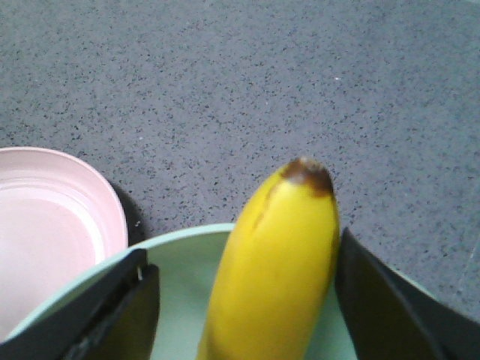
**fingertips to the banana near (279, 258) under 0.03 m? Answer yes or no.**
yes

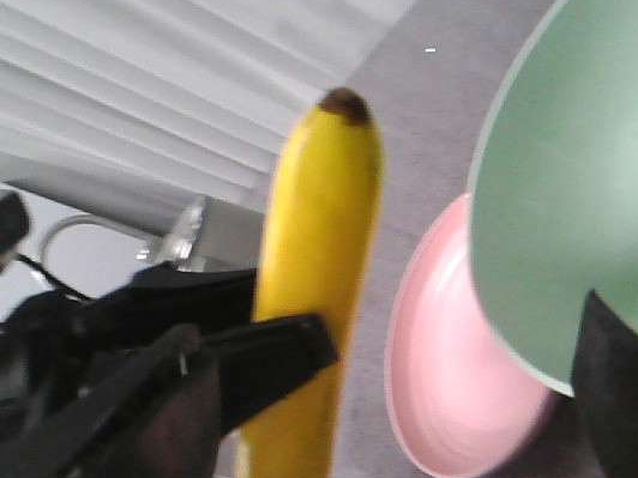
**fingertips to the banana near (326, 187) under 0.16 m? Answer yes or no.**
yes

